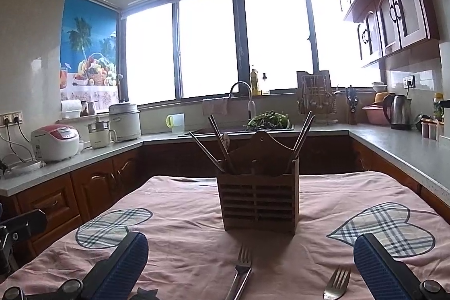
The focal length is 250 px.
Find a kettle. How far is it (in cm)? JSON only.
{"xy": [399, 117], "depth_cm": 134.5}
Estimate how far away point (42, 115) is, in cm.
125.6
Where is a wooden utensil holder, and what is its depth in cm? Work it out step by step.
Location: (258, 202)
Endpoints: (219, 197), (298, 197)
Apparent span = 298 − 219 = 79 px
Actual span ≈ 14.8 cm
Distance = focal length × actual span ÷ apparent span = 250 × 14.8 ÷ 79 = 46.8 cm
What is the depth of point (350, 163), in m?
1.381
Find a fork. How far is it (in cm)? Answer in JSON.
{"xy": [336, 287], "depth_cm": 28.0}
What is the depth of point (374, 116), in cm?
163.4
